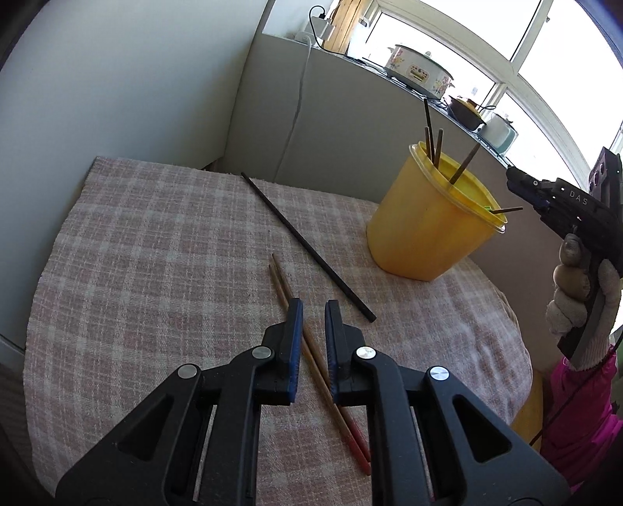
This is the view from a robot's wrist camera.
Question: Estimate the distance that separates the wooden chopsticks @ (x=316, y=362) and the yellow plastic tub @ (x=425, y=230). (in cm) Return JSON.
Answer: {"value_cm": 16.6}

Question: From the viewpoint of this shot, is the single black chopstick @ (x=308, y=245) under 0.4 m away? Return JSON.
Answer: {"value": true}

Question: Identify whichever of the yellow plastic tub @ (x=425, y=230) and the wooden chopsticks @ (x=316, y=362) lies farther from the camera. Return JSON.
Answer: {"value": "yellow plastic tub"}

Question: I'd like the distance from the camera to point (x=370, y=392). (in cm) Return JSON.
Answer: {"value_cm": 6.4}

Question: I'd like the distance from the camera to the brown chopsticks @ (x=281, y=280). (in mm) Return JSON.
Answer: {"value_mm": 227}

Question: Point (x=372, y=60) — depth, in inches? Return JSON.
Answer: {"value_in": 33.7}

